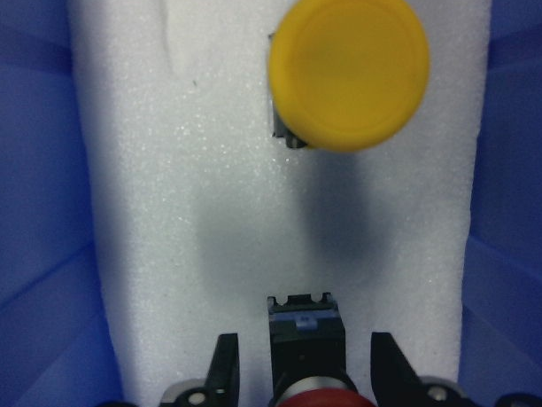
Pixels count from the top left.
Q: From this vantage point, how far off is the spot at (x=175, y=321)?
A: 18.6 cm
Q: what's the gap in depth from the spot at (x=412, y=100) to the spot at (x=525, y=302)
A: 4.9 cm
Q: The spot at (x=12, y=51) and the spot at (x=351, y=399): which one is nearer to the camera?
A: The spot at (x=351, y=399)
Q: Along the viewing direction, how far away is the spot at (x=202, y=370)?
A: 13.2 cm
Q: What is the depth value of the spot at (x=329, y=238)?
A: 18.1 cm
Q: Please estimate how far the spot at (x=525, y=302) lies from the spot at (x=351, y=399).
A: 7.8 cm
Q: I'd like to know the distance between the spot at (x=412, y=100) and the spot at (x=175, y=321).
A: 14.1 cm
